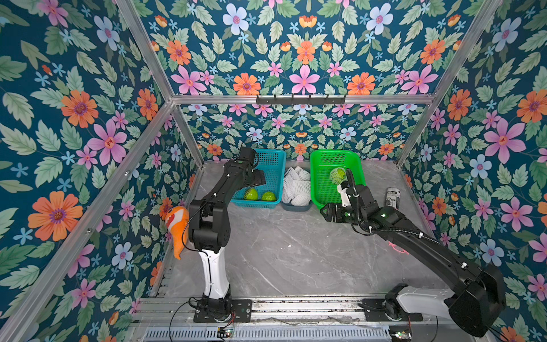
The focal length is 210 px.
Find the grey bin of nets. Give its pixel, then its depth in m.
(286, 207), 1.011 m
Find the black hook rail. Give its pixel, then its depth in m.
(292, 100), 0.935 m
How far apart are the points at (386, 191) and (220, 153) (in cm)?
93.6
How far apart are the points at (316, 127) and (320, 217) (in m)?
0.46
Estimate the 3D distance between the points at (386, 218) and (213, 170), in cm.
97.4
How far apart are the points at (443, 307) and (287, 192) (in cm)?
68.6
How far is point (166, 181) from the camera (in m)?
0.96
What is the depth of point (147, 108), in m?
0.82
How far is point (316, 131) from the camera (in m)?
1.11
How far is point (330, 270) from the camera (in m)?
0.85
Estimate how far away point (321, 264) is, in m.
0.86
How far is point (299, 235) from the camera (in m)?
0.94
